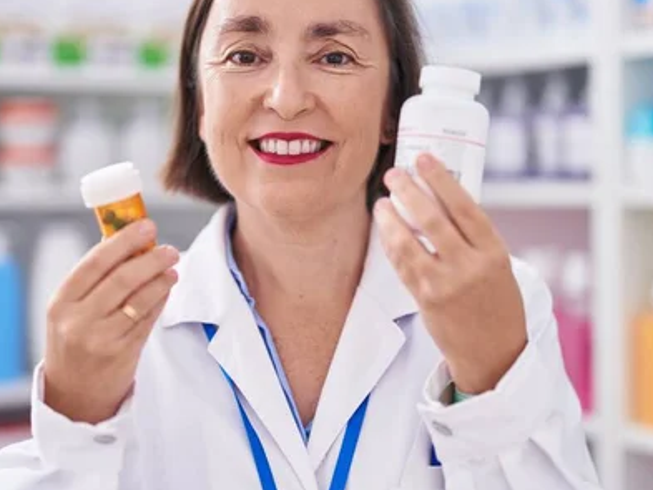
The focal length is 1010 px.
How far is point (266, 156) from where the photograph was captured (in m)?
1.33

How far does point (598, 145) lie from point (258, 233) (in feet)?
4.46

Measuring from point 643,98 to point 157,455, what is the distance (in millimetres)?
1699

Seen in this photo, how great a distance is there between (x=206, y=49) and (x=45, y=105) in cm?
183

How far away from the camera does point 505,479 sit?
1.21 meters

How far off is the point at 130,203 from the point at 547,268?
1890mm

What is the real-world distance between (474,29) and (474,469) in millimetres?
2048

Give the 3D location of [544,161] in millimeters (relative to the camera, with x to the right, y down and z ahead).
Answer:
(613, -234, 2839)

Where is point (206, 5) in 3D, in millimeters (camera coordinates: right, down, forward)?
(-174, -347, 1460)

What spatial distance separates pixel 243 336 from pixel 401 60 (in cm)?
47

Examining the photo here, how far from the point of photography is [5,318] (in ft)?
9.94

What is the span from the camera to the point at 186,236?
3640mm

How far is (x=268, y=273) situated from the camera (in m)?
1.52

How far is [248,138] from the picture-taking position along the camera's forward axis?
135cm

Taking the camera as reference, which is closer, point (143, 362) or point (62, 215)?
point (143, 362)

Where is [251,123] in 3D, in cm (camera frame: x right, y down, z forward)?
(-10, -16, 135)

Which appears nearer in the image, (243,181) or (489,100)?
(243,181)

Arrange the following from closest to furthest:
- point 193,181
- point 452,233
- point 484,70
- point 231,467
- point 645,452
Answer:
1. point 452,233
2. point 231,467
3. point 193,181
4. point 645,452
5. point 484,70

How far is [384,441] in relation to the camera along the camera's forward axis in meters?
1.38

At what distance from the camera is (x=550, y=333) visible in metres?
1.44

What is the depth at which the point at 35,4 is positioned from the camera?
122 inches

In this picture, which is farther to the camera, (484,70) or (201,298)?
(484,70)

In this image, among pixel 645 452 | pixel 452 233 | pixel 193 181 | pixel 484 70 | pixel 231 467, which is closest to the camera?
pixel 452 233
